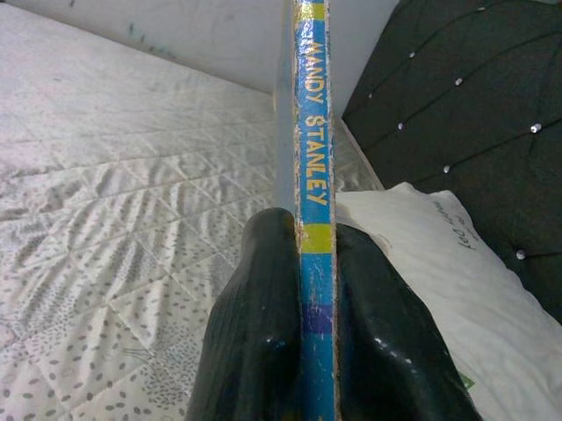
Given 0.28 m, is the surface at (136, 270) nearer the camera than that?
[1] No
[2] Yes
1
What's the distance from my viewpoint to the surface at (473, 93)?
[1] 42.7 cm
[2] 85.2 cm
2
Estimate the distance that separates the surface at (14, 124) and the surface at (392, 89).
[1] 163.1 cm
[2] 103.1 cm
2
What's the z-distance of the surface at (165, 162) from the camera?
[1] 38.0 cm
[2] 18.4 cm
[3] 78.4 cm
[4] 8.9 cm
3
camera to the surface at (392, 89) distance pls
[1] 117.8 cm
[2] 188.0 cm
1
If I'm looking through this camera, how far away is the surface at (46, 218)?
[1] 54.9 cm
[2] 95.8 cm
1
